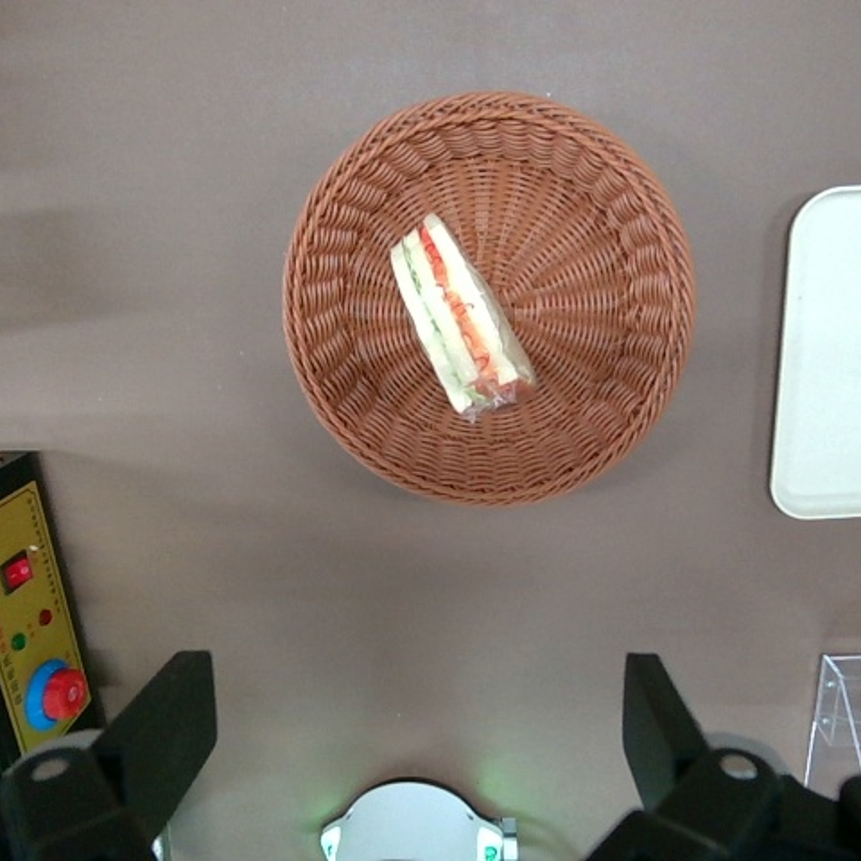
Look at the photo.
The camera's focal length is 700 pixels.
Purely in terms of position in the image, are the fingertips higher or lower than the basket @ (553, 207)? Lower.
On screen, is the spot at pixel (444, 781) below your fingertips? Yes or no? Yes.
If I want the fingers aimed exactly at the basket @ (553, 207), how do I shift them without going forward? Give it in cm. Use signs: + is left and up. -7.0, +16.2
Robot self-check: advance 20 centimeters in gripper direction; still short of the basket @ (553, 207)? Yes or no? Yes.
